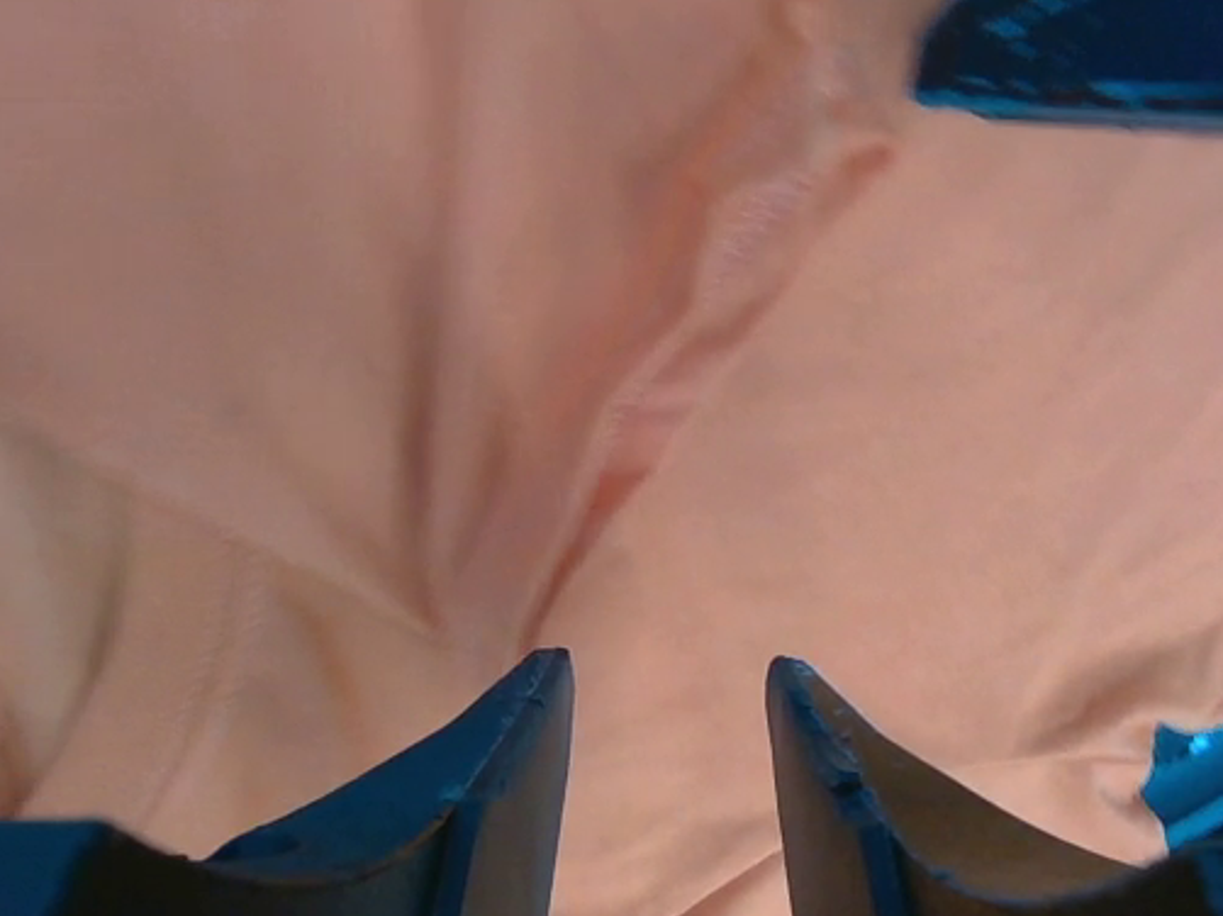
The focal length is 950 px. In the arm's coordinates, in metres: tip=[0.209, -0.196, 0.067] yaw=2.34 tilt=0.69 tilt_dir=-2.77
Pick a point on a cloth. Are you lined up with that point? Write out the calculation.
Cloth: at (388, 327)
Where the gripper would land if lowered straight down: (589, 586)
Offset right in the picture ≈ -0.038 m
Offset up in the picture ≈ 0.054 m
Picture right, in the arm's axes = (cos(yaw), sin(yaw)) = (cos(2.34), sin(2.34)) = (-0.696, 0.718)
Picture up, in the arm's axes = (-sin(yaw), cos(yaw)) = (-0.718, -0.696)
Move = offset right × picture right + offset up × picture up = -0.038 × (-0.696, 0.718) + 0.054 × (-0.718, -0.696) = (-0.012, -0.065) m
Goal = tip + move = (0.209, -0.196) + (-0.012, -0.065) = (0.197, -0.261) m
Length of the move = √((-0.012)² + (-0.065)²) = 0.066 m
Lined up (within 0.02 m)? 0.066 ≥ 0.02, so no
